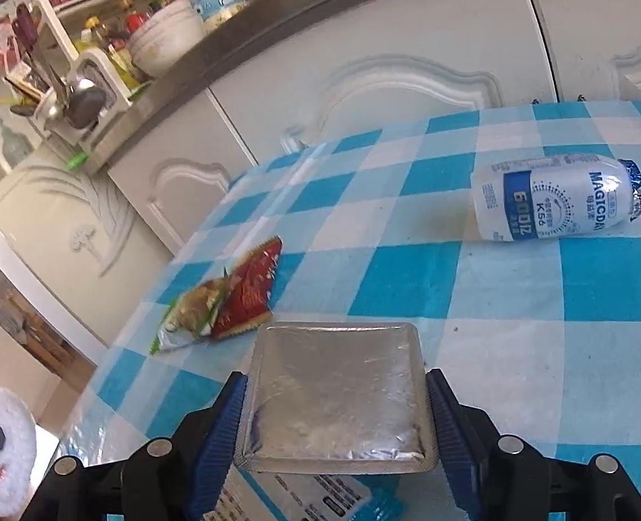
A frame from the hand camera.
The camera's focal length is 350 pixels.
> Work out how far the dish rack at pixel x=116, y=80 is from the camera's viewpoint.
46.4 centimeters
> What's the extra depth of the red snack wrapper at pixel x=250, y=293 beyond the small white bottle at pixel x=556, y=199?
8.3 centimeters
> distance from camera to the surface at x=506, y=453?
6.4 centimeters
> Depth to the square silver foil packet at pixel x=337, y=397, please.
10.8 centimeters
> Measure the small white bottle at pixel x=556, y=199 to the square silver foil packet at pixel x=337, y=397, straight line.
13.2 centimeters
